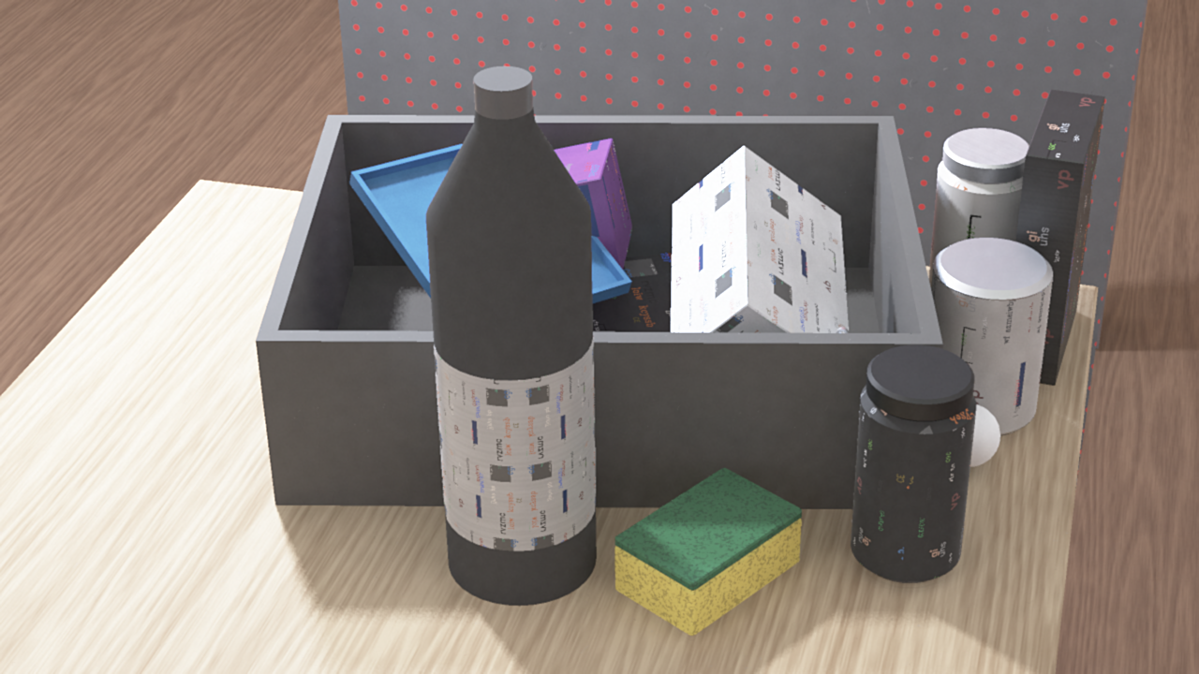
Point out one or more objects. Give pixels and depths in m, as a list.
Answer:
- box (1060, 207): 1.277 m

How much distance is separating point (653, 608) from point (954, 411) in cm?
20.3

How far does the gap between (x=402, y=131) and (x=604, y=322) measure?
21.5 centimetres

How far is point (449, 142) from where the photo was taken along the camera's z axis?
143.0cm

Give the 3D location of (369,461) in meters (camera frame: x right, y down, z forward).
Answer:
(-0.139, 0.076, 1.224)

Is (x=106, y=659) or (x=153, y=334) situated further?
(x=153, y=334)

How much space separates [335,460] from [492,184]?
0.872ft

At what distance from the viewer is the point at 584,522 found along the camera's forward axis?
115.5 centimetres

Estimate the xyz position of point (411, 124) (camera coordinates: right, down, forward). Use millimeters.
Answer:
(-132, -150, 1423)

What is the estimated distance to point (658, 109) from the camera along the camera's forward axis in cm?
185.4

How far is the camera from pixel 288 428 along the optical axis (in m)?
1.21

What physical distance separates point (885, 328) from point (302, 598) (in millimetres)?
443

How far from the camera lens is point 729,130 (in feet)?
4.66

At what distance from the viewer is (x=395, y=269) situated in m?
1.48

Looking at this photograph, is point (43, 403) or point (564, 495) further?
point (43, 403)

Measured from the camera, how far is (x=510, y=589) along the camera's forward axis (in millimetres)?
1153

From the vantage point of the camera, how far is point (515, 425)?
1092 millimetres

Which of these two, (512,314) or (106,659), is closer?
(512,314)
